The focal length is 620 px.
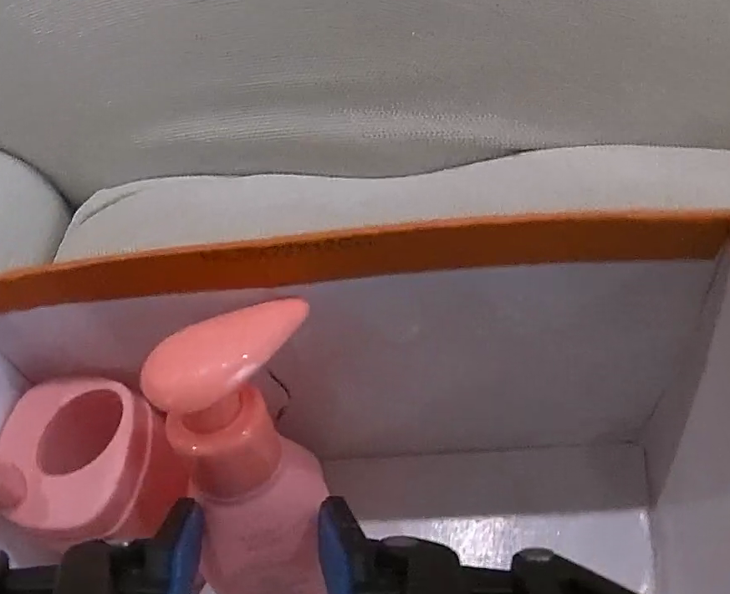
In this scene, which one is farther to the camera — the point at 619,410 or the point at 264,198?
the point at 264,198

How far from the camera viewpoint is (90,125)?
372mm

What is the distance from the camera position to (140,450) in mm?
160

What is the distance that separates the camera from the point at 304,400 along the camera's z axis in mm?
191

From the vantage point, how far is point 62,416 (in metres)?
0.17

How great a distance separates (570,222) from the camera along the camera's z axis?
0.14 m

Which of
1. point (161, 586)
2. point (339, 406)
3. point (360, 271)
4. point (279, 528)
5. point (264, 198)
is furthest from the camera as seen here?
point (264, 198)

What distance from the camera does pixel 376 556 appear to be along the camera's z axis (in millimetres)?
95

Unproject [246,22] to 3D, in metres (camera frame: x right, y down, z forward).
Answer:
(-0.063, -0.158, 0.330)

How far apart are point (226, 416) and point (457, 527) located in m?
0.11

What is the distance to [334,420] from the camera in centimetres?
19.9

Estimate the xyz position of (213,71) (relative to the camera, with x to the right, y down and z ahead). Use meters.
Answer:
(-0.085, -0.135, 0.347)

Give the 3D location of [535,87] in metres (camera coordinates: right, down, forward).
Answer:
(0.100, -0.121, 0.337)

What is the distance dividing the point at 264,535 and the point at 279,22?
0.29 metres

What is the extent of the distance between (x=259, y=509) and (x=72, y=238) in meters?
0.30

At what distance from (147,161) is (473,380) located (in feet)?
0.95

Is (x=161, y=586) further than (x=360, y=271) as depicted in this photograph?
No

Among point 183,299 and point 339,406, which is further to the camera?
point 339,406

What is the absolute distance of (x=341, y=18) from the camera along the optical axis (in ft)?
1.07

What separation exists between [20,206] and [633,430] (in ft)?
1.24

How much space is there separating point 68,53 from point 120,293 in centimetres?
27.1

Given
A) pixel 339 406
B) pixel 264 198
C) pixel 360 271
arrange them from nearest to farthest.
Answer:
pixel 360 271, pixel 339 406, pixel 264 198

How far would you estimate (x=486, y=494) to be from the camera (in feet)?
0.66
